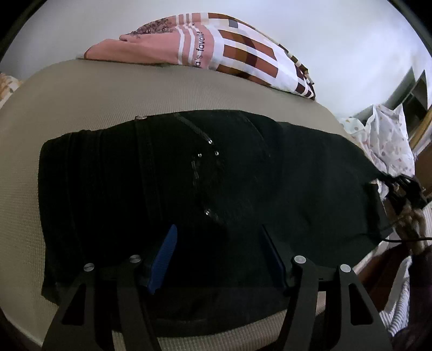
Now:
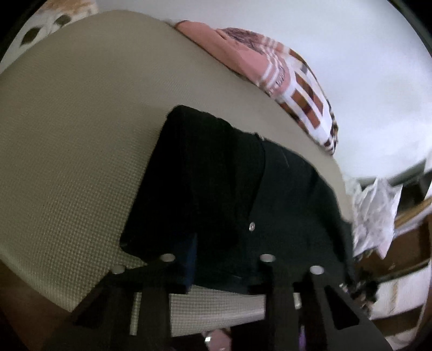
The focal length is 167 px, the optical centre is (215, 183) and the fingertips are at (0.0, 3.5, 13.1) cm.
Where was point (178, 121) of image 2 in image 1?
[42, 159]
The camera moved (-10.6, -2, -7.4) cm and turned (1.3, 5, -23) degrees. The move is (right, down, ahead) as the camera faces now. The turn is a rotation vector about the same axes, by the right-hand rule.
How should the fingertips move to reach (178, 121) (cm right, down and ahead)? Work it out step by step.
In image 1: (42, 159)
Lens distortion: too large to triangulate
Estimated depth ≈ 14.4 cm
Right of the camera ≈ -3.4 cm
Down from the camera ≈ -5.7 cm
Offset = (right, down, depth) - fingertips = (-3.4, -5.7, 14.4) - (0.0, 3.5, 13.1) = (-3.4, -9.2, 1.3) cm
If I closed now, would that point be between the fingertips? no
